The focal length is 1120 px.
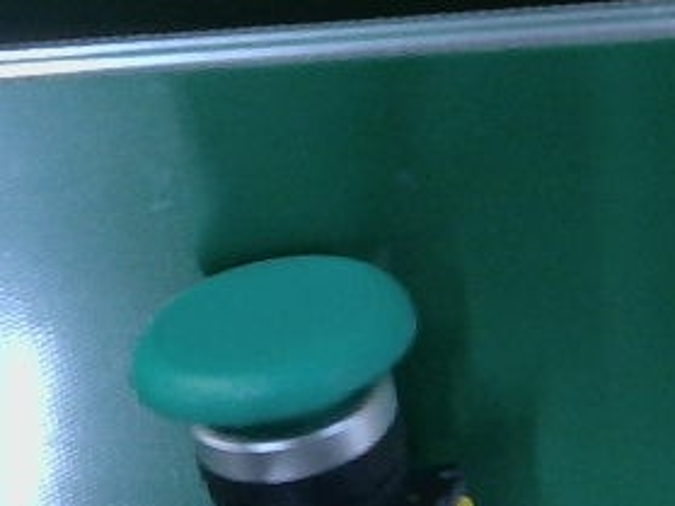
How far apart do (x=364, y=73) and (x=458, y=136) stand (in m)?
0.02

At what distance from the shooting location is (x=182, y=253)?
16.6cm

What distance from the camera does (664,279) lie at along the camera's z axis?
0.16 meters

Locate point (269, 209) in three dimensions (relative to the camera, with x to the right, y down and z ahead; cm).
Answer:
(-1.0, -0.6, 16.3)

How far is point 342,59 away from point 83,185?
42 millimetres

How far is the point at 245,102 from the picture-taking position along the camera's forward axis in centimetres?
15.8

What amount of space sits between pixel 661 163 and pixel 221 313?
6.4cm

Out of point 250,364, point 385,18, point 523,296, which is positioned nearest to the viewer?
point 250,364

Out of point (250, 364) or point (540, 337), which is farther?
point (540, 337)

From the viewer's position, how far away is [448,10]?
0.22 metres

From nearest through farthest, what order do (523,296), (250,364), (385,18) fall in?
1. (250,364)
2. (523,296)
3. (385,18)

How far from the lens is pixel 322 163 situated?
0.16 meters

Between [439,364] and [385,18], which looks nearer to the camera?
[439,364]

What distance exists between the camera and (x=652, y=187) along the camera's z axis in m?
0.16

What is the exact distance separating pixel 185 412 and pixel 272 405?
1.2 centimetres

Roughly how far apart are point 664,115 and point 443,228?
0.03 meters

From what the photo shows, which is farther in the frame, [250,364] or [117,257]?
[117,257]

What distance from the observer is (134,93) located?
0.16 m

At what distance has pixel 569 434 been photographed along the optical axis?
171 mm

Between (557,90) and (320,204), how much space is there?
36 mm

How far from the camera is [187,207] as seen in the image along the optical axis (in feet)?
0.54

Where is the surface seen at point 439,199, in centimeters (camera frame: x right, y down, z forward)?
(1.4, -0.8, 16.1)

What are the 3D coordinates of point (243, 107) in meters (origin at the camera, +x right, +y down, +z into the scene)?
(-0.013, -0.020, 0.158)
